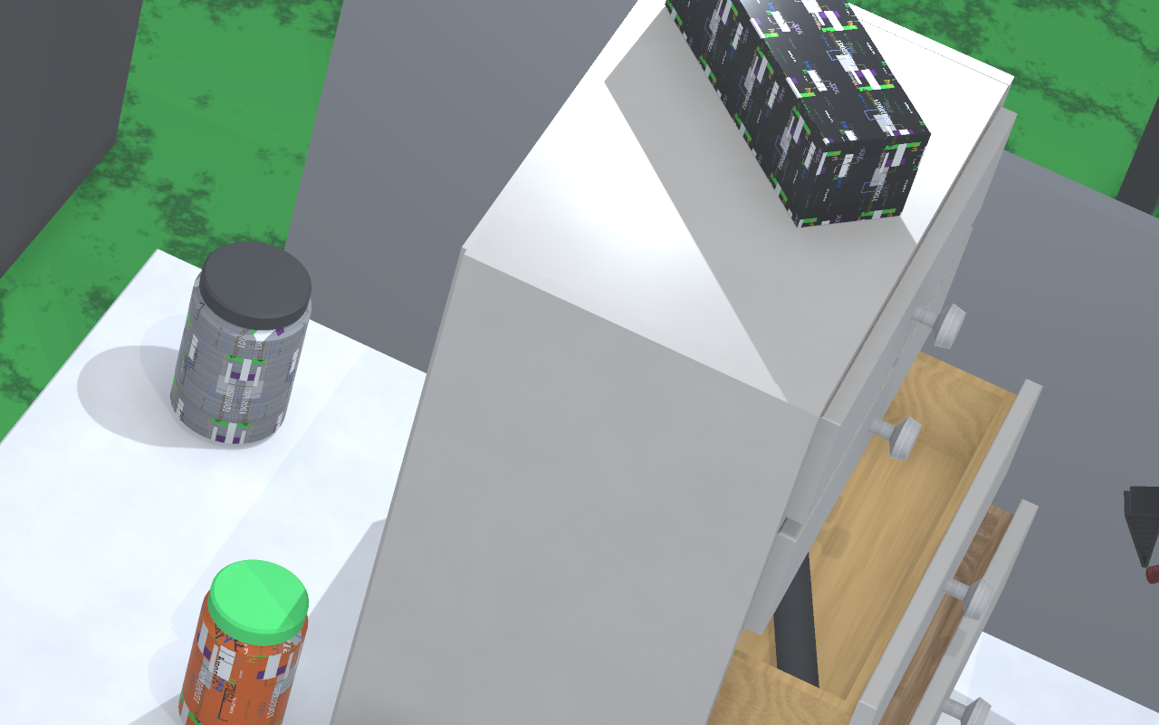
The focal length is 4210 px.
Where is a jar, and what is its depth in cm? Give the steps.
Pixel: (245, 647)
Endpoints: (195, 635), (298, 660)
Size in the image = sqrt((298 - 195)^2 + (660 - 635)^2) = 106 px
Real size: about 6.7 cm
Depth = focal length * real size / size in the image = 4210 * 6.7 / 106 = 266.1 cm
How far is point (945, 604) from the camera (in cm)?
280.0
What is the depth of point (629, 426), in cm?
239.4
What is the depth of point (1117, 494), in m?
3.28
